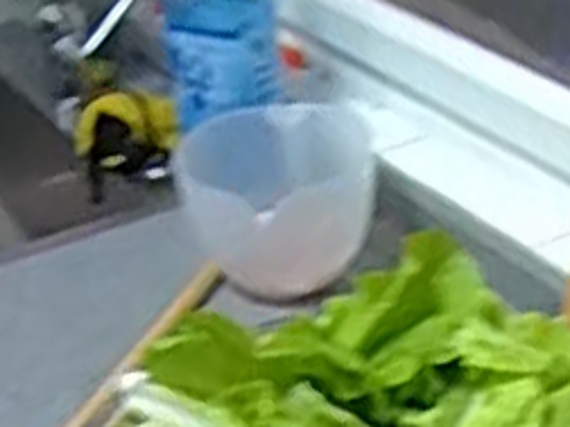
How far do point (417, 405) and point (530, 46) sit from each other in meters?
0.569

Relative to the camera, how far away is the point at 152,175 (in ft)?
3.900

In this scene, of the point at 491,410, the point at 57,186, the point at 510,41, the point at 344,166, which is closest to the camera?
the point at 491,410

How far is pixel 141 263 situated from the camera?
105.8 centimetres

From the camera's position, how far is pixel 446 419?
627 millimetres

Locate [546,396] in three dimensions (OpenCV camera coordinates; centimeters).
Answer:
(11.4, 8.0, 59.9)

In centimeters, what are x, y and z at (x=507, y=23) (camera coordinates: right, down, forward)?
(18.2, -15.5, 112.9)

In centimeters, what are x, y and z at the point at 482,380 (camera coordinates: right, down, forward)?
(8.8, 7.5, 61.5)

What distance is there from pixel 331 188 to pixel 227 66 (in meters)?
0.189

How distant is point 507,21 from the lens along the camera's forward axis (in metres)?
1.129

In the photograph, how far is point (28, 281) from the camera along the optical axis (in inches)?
41.77

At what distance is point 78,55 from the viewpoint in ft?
4.324

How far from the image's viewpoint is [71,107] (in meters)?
1.355

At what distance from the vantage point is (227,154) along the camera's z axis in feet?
3.382

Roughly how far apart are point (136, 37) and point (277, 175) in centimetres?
33.5

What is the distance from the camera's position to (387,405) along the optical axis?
2.062 feet

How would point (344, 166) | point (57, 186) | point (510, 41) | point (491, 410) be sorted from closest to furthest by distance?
point (491, 410) → point (344, 166) → point (510, 41) → point (57, 186)

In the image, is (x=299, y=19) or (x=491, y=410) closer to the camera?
(x=491, y=410)

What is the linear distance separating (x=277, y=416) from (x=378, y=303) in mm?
72

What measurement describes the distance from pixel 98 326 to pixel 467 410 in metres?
0.453

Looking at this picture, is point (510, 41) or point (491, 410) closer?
point (491, 410)

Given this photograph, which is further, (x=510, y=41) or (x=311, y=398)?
(x=510, y=41)

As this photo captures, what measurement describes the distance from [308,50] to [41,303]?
0.336m
